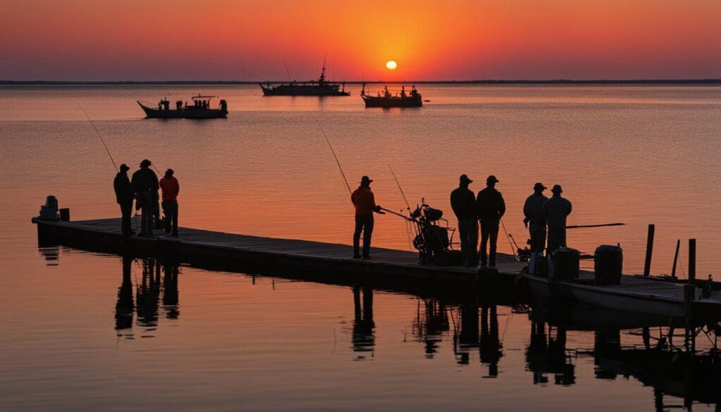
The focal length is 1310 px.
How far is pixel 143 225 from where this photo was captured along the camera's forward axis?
27.4m

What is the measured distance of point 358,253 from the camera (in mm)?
24000

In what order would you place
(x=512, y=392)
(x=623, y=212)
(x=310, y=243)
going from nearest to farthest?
1. (x=512, y=392)
2. (x=310, y=243)
3. (x=623, y=212)

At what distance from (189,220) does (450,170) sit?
22480 millimetres

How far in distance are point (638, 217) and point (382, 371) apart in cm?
2005

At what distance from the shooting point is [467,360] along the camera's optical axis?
1722 cm

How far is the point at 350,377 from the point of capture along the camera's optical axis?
630 inches

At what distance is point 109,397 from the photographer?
14.9 metres

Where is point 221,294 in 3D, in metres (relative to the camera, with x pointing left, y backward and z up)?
(2.37, -22.33, -1.51)

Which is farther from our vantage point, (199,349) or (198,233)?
(198,233)

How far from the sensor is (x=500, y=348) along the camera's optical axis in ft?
58.9

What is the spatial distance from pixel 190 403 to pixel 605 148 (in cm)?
6291

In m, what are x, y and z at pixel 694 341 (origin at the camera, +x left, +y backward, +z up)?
(-4.66, -18.30, -1.90)

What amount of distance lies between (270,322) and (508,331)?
3.52 metres

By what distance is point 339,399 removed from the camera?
14.9 meters

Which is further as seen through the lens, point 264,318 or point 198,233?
point 198,233

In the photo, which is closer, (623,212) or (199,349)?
(199,349)

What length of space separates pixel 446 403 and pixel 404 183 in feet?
113

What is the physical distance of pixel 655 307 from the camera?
1897cm

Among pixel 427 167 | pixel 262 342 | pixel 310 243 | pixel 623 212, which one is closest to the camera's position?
pixel 262 342

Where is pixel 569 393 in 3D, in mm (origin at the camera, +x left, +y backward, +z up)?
(-2438, -15312, -2187)

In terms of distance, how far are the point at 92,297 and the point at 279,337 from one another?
503 cm

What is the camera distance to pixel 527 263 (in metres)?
22.8
